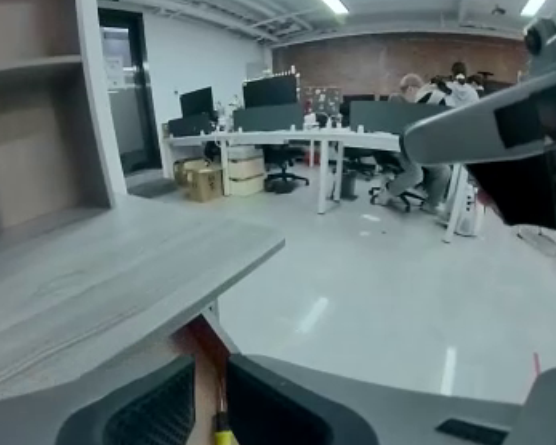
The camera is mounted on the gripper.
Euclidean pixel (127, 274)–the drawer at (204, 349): 13 cm
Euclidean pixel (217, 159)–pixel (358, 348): 292 cm
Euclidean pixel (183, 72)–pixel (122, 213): 403 cm
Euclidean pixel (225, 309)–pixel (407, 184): 220 cm
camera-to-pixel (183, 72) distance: 336 cm
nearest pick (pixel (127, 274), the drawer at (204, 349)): Pixel (127, 274)
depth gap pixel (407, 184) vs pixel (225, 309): 128 cm
